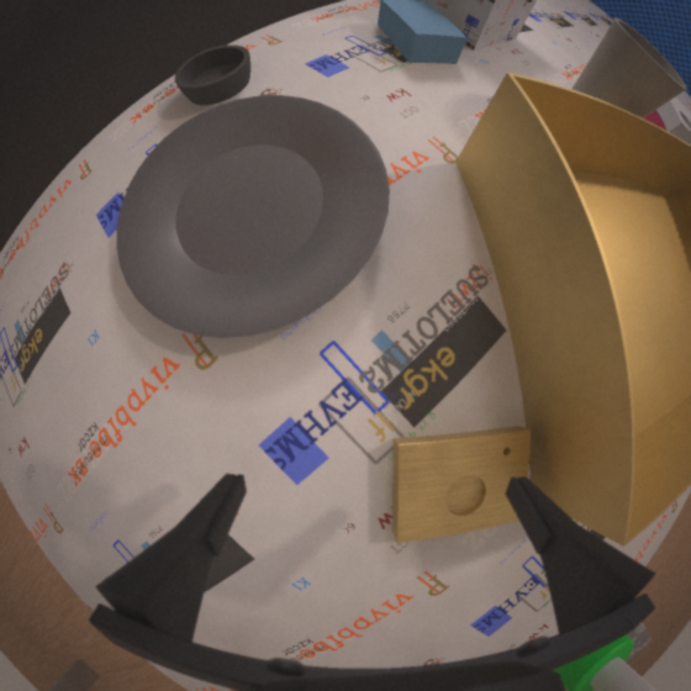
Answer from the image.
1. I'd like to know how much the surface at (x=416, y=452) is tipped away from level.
0°
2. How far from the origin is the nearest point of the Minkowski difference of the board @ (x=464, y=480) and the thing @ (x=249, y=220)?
7 cm
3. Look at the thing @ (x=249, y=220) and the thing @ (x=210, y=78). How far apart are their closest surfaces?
2 cm
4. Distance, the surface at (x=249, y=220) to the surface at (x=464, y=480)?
17 cm
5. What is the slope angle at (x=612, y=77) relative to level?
85°
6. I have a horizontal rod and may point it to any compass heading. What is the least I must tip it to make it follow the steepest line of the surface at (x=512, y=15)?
90°
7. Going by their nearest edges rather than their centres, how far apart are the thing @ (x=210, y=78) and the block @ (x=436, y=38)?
12 cm
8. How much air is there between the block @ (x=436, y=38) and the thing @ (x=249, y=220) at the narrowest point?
10 cm
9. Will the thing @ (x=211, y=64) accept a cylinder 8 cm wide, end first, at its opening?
no
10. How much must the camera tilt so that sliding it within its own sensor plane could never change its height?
6°
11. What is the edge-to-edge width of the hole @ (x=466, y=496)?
2 cm
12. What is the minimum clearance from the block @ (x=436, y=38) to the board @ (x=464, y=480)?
27 cm
